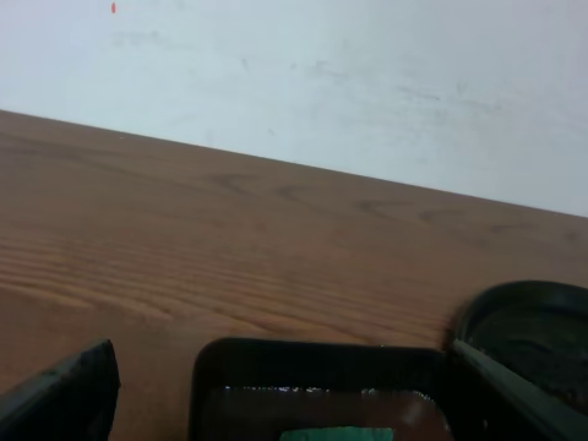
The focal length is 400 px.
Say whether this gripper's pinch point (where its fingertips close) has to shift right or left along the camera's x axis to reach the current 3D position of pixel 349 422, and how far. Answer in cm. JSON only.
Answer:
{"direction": "right", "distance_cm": 4.1}

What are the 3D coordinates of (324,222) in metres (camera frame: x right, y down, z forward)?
(0.035, 0.002, 0.480)

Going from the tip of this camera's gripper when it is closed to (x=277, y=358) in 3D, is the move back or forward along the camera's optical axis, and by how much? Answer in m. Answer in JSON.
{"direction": "forward", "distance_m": 0.164}

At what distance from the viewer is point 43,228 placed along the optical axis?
0.358 meters

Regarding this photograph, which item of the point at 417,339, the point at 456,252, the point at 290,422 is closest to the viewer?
the point at 290,422

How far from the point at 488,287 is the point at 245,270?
0.267 meters

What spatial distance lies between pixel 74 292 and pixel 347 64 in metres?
0.429

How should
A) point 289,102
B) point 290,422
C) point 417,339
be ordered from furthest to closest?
point 289,102 → point 417,339 → point 290,422

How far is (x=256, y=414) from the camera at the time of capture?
0.252 metres

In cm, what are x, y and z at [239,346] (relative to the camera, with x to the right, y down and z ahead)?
(-3.5, 7.9, 25.0)

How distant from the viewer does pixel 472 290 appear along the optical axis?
0.427m

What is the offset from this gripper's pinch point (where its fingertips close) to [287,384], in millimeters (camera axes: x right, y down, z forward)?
(0, 78, 176)

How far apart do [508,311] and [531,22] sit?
39.1 centimetres

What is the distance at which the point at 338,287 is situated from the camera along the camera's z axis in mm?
383

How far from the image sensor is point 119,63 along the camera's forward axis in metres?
0.508

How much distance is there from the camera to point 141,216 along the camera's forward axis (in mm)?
409

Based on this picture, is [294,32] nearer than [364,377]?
No

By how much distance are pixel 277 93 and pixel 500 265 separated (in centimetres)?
36.0

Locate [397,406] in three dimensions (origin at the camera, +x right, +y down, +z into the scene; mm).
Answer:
(73, 131, 282)

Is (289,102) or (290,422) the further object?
(289,102)

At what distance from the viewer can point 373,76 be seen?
21.58 inches

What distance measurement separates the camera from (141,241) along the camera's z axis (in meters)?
0.374

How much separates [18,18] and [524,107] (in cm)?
69.4

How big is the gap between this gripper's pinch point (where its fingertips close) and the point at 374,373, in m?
0.207

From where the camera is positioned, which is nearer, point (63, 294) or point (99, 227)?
point (63, 294)

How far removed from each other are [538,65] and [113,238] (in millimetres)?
598

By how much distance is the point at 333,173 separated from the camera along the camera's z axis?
1.998ft
